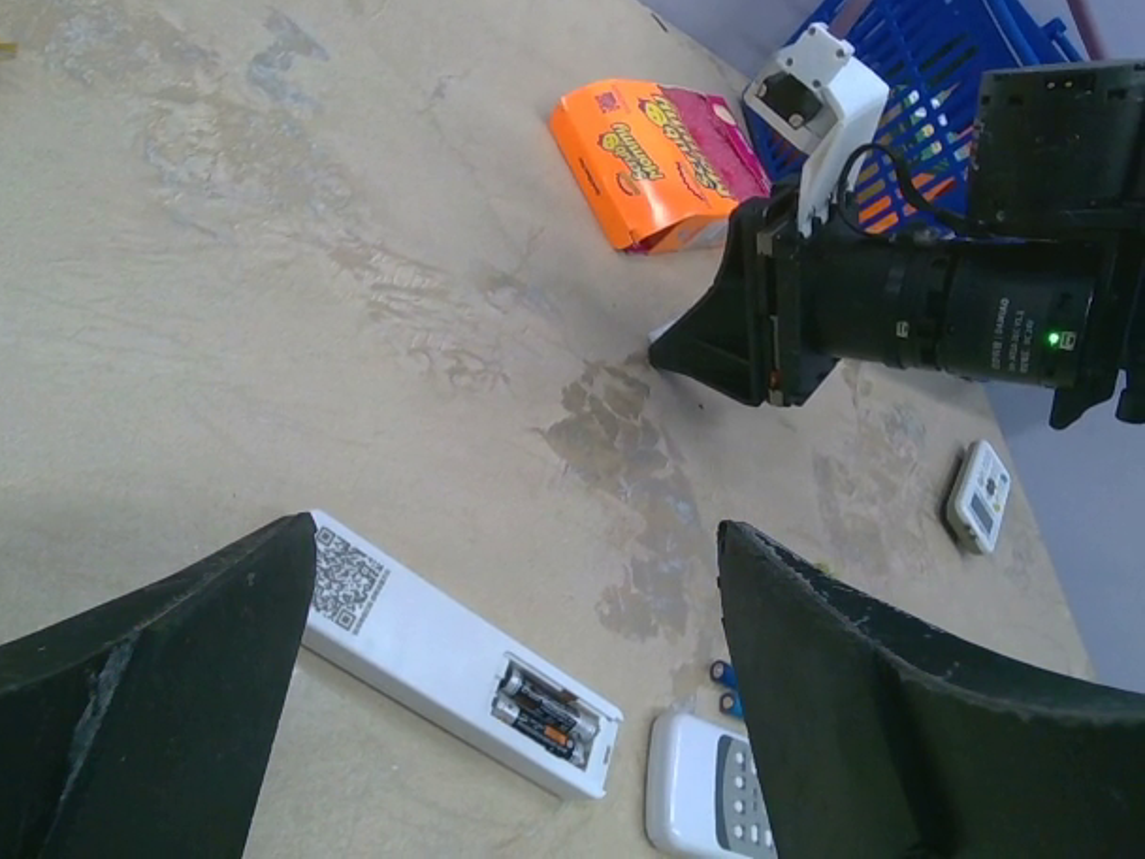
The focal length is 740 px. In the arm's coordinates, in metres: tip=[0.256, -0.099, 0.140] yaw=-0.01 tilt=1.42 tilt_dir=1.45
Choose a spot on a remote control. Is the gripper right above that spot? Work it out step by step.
Remote control: pixel (707, 810)
Going straight down, the gripper lands at: (286, 654)
Gap right in the image ≈ 0.178 m
Gap up in the image ≈ -0.042 m
Image right, in the arm's axes = (cos(yaw), sin(yaw)) = (cos(-0.01), sin(-0.01)) = (1.000, -0.010)
Image up, in the arm's axes = (-sin(yaw), cos(yaw)) = (0.010, 1.000)
Move = gap right × image right + gap up × image up = 0.178 × (1.000, -0.010) + (-0.042) × (0.010, 1.000) = (0.178, -0.044) m
New position = tip + move = (0.256, -0.099) + (0.178, -0.044) = (0.434, -0.143) m
Distance to move = √(0.178² + (-0.044)²) = 0.183 m
Lined up (within 0.02 m)? 0.183 ≥ 0.02, so no
